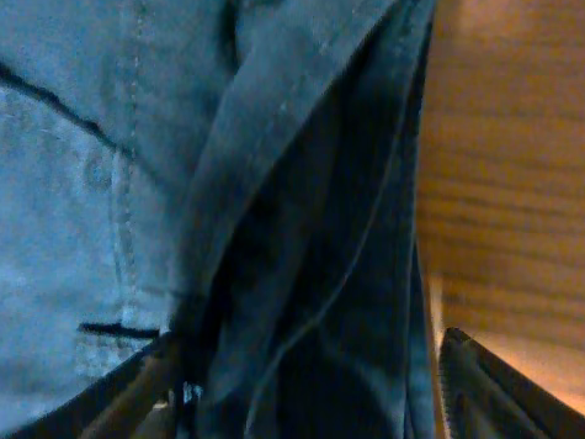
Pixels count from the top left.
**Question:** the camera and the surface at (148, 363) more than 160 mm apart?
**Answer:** No.

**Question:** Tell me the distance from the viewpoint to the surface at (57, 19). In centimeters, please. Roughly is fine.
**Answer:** Approx. 11 cm.

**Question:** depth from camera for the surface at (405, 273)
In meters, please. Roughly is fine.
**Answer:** Approx. 0.10 m.

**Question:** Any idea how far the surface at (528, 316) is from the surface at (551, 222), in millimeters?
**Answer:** Approx. 24 mm.

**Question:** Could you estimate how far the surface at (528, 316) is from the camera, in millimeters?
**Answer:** Approx. 98 mm.

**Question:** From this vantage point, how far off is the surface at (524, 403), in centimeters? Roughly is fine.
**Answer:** Approx. 6 cm.

